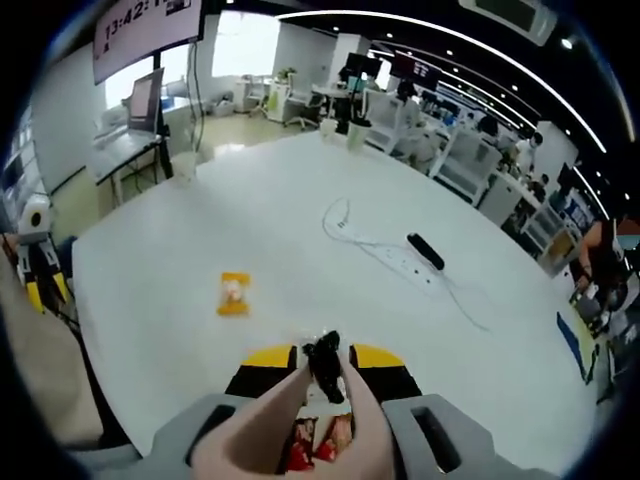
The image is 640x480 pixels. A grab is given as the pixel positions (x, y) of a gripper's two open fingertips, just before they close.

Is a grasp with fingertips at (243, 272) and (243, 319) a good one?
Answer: Yes

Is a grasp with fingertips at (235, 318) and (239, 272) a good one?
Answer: Yes

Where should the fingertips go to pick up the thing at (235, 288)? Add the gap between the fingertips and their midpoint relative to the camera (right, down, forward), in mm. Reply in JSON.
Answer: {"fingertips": [[224, 271], [236, 317]], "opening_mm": 89, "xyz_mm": [-150, 73, 310]}

